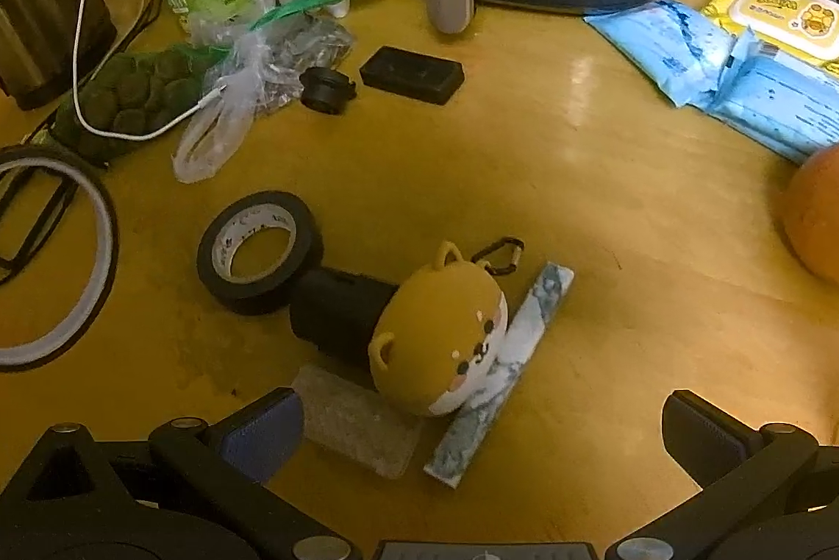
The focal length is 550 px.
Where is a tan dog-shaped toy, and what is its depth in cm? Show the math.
Position in the image: (437, 342)
Opposite edges: (399, 406), (480, 262)
Span in the image = √((480 - 399)² + (406 - 262)²) = 165 px
True span ≈ 7.0 cm
Depth = focal length × true span / span in the image = 550 × 7.0 / 165 = 23.3 cm
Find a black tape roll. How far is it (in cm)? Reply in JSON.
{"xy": [261, 293], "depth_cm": 26.8}
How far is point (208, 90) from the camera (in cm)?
36.6
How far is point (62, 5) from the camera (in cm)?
40.4
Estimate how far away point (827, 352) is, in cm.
24.5
